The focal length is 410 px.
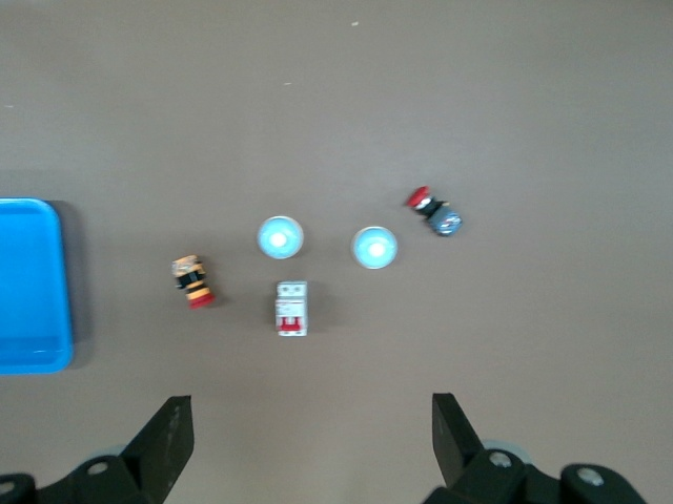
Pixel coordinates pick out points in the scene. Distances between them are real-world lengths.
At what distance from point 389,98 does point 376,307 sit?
0.313 m

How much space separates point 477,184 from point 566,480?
0.556m

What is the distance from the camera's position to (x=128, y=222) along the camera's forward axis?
611 millimetres

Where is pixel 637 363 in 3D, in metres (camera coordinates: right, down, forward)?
(0.479, 0.177, 0.645)

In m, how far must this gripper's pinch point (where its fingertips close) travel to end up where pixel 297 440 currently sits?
0.557

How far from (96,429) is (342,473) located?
16.06 inches

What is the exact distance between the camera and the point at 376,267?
60.3 centimetres

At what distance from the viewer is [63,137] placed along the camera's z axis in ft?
1.948

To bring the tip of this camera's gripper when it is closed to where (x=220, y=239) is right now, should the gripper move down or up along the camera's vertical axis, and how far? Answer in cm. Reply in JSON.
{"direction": "up", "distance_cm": 8.1}

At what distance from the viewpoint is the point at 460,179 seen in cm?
60.6

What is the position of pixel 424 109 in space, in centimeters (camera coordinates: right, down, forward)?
(12.5, -21.0, 59.2)

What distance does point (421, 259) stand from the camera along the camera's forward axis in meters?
0.622

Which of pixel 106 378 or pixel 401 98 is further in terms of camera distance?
pixel 106 378

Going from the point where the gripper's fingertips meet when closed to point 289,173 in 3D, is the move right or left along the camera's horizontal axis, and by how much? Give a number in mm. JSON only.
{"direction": "left", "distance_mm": 62}

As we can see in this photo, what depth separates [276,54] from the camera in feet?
1.906

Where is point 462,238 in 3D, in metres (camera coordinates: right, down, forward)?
(0.187, -0.023, 0.618)

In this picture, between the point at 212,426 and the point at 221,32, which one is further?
the point at 212,426

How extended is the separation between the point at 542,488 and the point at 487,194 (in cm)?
55.7

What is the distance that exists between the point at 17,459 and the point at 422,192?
2.544 ft

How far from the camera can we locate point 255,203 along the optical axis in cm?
61.0

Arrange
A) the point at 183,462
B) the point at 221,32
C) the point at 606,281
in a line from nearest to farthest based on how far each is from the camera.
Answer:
the point at 183,462 < the point at 221,32 < the point at 606,281

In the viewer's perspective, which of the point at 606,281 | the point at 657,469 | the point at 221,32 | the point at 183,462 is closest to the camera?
the point at 183,462

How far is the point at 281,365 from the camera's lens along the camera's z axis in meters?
0.643

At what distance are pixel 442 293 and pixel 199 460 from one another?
0.480 metres

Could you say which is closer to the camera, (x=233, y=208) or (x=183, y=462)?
(x=183, y=462)

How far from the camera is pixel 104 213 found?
0.609 m

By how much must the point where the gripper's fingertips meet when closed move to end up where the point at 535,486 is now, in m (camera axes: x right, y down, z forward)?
(0.059, -0.002, -0.064)
